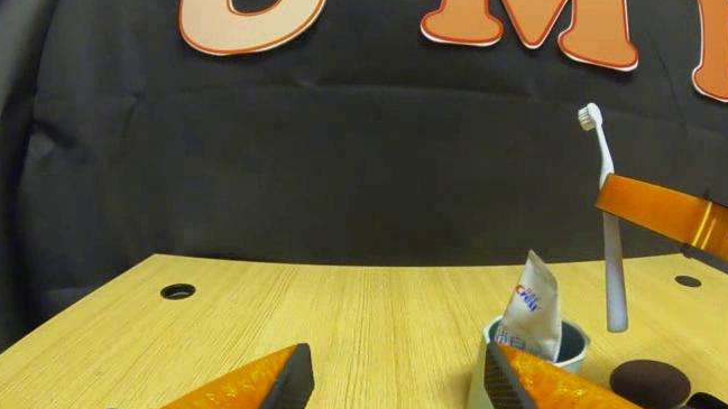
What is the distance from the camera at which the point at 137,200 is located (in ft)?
1.975

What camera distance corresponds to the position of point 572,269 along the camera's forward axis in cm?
58.0

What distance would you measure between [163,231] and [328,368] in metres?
0.465

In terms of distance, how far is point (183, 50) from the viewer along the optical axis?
51.5 cm

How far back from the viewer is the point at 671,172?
49.9cm

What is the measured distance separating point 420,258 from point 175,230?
1.522 feet

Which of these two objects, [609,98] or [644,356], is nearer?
[644,356]

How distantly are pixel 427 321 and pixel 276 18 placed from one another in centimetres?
56.2

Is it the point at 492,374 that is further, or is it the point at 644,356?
the point at 644,356

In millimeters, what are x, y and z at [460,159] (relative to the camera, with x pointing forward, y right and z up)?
(548, 151, 81)

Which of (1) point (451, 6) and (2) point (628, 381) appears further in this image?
(1) point (451, 6)

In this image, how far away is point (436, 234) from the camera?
0.594 m

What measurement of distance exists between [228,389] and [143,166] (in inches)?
24.47

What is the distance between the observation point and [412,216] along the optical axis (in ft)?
1.923

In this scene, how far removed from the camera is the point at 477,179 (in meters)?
0.556

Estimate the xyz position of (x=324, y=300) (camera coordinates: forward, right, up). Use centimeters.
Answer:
(51.3, -6.0, -16.2)

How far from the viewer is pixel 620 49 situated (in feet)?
1.464

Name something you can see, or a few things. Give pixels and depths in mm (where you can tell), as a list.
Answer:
- dark round coaster (648, 383): 249 mm
- white toothbrush (611, 249)
- wooden desktop (355, 337): 418 mm
- white toothpaste tube (534, 308): 192 mm
